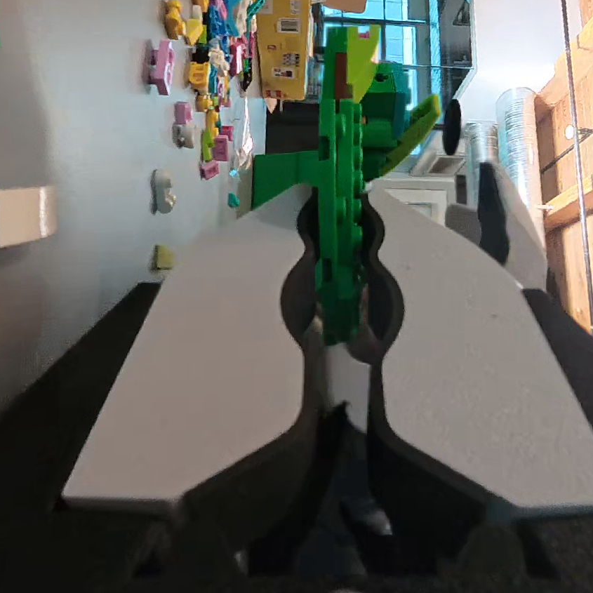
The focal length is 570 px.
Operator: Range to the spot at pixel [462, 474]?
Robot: ~2.7 inches
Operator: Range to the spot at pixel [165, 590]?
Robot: ~2.2 inches
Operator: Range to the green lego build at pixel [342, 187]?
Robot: ~4.5 inches
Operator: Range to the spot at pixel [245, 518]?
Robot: ~2.9 inches
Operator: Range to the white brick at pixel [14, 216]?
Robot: ~3.4 inches
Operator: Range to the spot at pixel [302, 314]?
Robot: ~4.1 inches
